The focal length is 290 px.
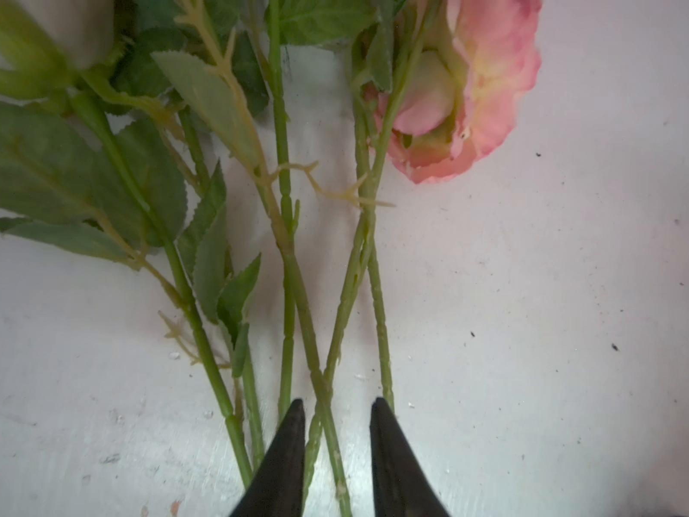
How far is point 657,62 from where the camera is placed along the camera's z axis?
0.583 ft

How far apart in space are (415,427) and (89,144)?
7.41 inches

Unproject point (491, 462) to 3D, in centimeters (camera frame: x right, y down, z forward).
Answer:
(7.8, 10.1, 15.8)

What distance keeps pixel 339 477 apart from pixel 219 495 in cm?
5.5

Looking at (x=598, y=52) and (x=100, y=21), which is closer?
(x=100, y=21)

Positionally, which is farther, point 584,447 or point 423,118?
point 584,447

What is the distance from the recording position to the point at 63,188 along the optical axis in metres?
0.099

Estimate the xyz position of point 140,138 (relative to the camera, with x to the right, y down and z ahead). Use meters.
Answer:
(-0.084, -0.046, 0.116)

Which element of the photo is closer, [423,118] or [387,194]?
[423,118]

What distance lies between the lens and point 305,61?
5.35 inches

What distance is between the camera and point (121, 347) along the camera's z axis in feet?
0.401

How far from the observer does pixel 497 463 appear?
0.520ft

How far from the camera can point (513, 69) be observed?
0.318ft

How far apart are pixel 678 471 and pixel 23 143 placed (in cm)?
35.9

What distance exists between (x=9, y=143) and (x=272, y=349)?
11.7cm

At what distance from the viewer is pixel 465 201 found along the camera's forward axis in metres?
0.153

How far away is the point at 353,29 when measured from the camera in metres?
0.111
